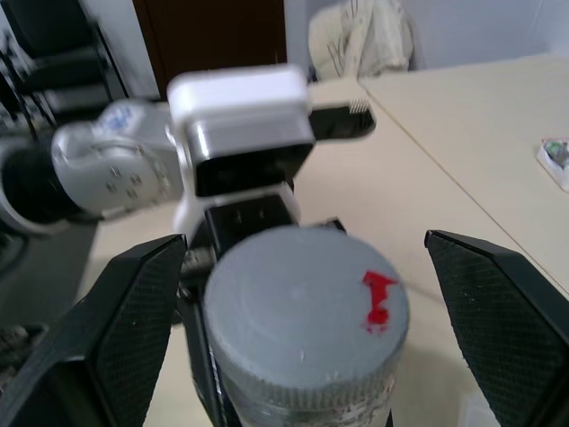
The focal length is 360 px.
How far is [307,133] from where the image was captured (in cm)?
11.3

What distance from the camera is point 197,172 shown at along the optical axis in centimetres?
11.3

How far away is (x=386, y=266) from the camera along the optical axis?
8.6cm

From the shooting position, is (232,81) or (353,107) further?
(353,107)

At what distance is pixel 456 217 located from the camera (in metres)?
0.363

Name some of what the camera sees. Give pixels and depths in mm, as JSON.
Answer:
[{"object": "grey ribbed lid", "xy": [305, 309], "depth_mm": 75}]

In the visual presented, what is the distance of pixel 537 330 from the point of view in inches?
2.41

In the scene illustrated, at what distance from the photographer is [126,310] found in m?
0.063

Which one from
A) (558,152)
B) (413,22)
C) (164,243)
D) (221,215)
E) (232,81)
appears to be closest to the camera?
(164,243)

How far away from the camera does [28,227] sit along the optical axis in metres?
0.224

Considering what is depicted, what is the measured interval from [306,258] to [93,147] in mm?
170

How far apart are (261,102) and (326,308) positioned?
6.6 centimetres

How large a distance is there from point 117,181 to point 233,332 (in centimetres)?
16.4

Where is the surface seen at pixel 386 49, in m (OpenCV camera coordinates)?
(0.303, -0.485, 1.047)

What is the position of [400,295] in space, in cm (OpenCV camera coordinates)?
(2.6, 1.8, 8.0)

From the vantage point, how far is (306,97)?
0.376 feet

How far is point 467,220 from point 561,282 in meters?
0.093

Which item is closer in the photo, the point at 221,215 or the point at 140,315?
the point at 140,315
